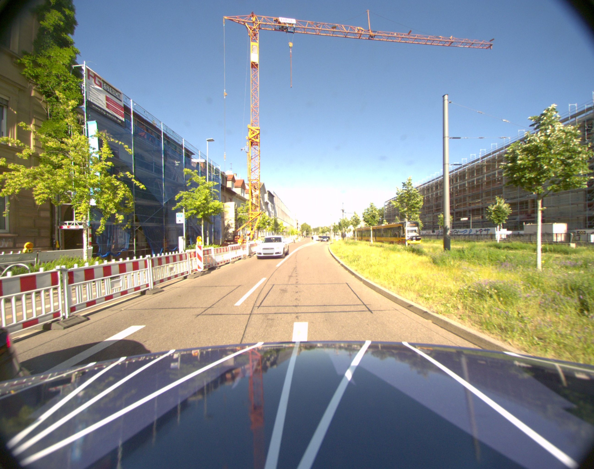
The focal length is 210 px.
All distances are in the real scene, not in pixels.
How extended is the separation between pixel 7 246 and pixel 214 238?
18.4 metres

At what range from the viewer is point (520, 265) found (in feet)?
24.6

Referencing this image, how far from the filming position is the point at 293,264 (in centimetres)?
1161

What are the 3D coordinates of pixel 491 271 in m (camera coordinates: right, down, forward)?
(6.26, 1.13, 6.76)

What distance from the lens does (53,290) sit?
3.82 m

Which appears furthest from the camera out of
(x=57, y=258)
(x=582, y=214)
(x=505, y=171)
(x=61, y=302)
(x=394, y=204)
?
(x=582, y=214)

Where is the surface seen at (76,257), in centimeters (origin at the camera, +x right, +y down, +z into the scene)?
(-976, 89, 919)

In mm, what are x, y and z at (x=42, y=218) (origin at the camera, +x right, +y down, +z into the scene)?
(-11676, -833, 9531)

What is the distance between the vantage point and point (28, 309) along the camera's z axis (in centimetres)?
549

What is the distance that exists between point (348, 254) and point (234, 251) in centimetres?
784

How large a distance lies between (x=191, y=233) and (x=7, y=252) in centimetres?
1325

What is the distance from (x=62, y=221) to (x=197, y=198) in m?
6.65

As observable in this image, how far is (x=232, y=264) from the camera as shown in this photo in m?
12.8

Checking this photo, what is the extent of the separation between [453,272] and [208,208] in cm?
1544

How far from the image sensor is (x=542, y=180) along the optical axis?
22.1 ft

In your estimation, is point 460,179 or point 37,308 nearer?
point 37,308

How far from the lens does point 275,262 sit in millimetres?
13185

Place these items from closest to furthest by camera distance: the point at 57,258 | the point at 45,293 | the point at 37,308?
the point at 45,293
the point at 37,308
the point at 57,258

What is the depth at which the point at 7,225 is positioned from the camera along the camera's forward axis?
8590mm

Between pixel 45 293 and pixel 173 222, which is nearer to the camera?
pixel 45 293

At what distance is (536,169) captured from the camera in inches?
299

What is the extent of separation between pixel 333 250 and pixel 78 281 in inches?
675

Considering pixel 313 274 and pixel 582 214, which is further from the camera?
pixel 582 214
